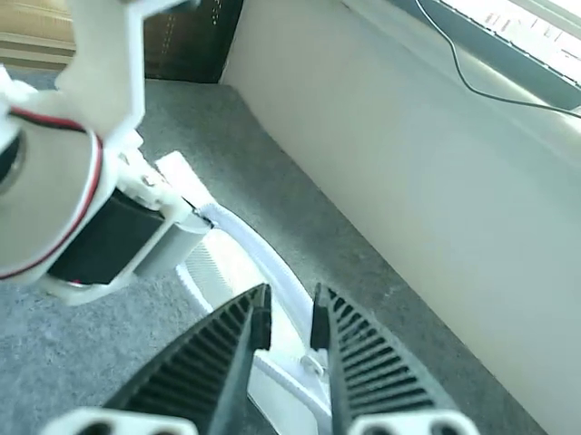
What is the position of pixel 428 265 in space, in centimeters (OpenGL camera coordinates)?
(15.8, -5.9, -51.0)

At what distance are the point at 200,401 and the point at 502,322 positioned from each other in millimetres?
454

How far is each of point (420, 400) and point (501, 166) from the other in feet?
1.30

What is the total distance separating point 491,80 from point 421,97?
0.308ft

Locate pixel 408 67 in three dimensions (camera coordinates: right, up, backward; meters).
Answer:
(0.123, 0.173, -0.472)

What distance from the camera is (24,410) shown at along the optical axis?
0.898 ft

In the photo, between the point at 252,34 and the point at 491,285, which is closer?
the point at 491,285

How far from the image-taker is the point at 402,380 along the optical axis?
8.7 cm

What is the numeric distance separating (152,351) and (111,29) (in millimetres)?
291

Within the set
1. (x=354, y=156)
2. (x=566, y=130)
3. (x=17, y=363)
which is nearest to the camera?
(x=17, y=363)

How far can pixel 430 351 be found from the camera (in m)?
0.46

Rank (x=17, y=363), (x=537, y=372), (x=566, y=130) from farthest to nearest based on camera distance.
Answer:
1. (x=537, y=372)
2. (x=566, y=130)
3. (x=17, y=363)

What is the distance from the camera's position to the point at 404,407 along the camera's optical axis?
0.08m

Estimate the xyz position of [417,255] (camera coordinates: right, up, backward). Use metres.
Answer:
(0.147, -0.048, -0.518)

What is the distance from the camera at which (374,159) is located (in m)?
0.54

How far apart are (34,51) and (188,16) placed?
226mm

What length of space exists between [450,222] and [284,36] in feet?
1.20

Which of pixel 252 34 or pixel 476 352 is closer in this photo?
pixel 476 352

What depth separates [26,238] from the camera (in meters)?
0.10

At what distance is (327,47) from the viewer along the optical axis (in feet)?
1.83

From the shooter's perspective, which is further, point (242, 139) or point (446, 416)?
point (242, 139)

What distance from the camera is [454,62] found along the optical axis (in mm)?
402

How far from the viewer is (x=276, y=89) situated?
64.9 cm
